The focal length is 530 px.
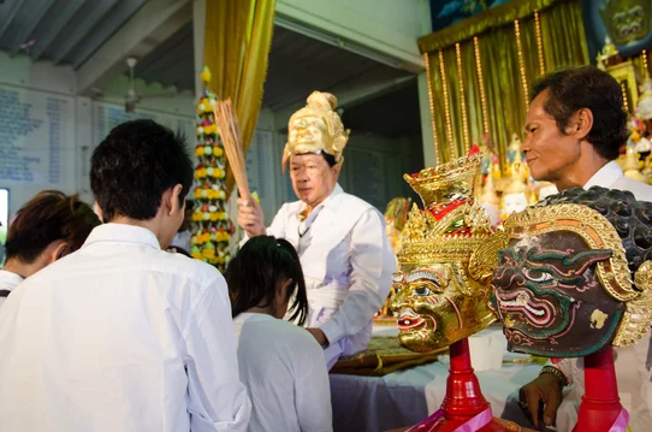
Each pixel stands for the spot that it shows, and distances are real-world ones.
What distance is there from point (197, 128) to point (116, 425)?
10.4 feet

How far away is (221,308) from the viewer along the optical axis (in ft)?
3.71

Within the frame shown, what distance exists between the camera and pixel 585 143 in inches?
49.3

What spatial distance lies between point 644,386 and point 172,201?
44.8 inches

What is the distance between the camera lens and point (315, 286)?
2.42 metres

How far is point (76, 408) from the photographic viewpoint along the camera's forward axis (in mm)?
1048

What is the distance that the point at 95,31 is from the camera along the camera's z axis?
17.0ft

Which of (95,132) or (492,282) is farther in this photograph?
(95,132)

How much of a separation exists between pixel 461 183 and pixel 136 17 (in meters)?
5.02

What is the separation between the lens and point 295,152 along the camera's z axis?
2510 millimetres

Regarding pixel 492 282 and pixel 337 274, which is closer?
pixel 492 282

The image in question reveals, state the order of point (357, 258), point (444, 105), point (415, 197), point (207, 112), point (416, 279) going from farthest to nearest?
point (415, 197), point (444, 105), point (207, 112), point (357, 258), point (416, 279)

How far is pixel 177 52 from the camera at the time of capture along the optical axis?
6.03 m

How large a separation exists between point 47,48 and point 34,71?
0.27 meters

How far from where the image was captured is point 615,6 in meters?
5.49

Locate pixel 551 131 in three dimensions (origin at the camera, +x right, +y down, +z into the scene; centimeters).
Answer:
(55, -20, 127)

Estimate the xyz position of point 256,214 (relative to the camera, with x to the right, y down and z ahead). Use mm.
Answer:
(-322, -5, 2452)

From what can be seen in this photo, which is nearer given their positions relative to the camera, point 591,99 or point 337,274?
point 591,99

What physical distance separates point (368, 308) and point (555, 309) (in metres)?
1.40

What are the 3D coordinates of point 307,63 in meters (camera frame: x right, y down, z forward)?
(-0.25, -2.07, 7.11)

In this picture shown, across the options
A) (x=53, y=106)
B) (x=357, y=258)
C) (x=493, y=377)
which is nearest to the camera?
(x=493, y=377)

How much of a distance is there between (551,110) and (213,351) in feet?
3.18

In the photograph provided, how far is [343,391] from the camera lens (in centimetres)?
220
